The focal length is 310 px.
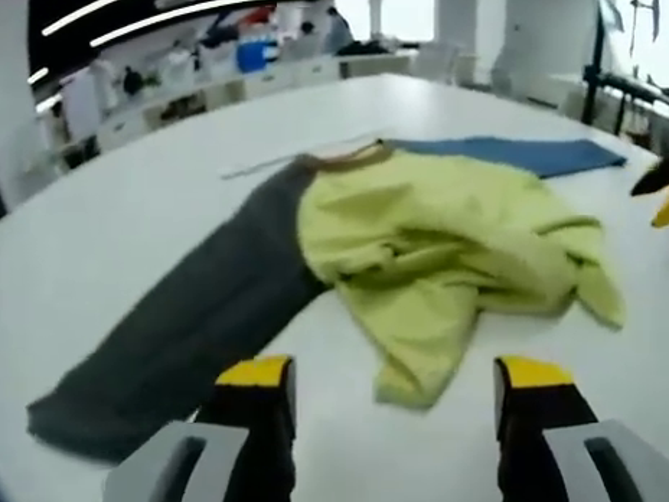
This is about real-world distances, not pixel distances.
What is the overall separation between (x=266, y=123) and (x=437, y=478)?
0.65 meters

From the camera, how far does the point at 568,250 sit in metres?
0.17

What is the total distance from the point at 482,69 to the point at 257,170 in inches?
158.80

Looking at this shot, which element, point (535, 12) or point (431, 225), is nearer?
point (431, 225)

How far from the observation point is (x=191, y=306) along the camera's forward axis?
21.0 cm

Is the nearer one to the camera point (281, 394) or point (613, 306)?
point (281, 394)

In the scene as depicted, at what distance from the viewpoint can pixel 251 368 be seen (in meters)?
0.10

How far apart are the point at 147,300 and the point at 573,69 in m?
4.87

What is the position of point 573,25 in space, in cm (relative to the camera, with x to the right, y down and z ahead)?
(308.7, -311.0, 233.1)

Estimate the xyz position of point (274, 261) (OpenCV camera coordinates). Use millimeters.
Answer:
(-47, 9, 236)

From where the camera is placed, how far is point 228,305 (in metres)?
0.21

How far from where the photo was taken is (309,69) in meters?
2.07

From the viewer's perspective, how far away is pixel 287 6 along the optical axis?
178.47 inches

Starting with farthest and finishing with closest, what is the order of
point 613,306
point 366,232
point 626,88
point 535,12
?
point 535,12 > point 626,88 > point 366,232 > point 613,306

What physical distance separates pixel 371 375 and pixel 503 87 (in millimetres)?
3741

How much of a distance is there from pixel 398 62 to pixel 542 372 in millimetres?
2899

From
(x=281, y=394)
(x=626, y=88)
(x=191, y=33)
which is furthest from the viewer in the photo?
(x=191, y=33)

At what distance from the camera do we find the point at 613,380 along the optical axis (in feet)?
0.36

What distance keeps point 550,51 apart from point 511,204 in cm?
470.8

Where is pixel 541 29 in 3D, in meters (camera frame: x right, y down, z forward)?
(2.806, -3.203, 2.765)

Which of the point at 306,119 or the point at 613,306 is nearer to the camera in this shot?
the point at 613,306

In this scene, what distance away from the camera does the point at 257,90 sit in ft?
6.40

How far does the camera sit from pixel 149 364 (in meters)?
0.17
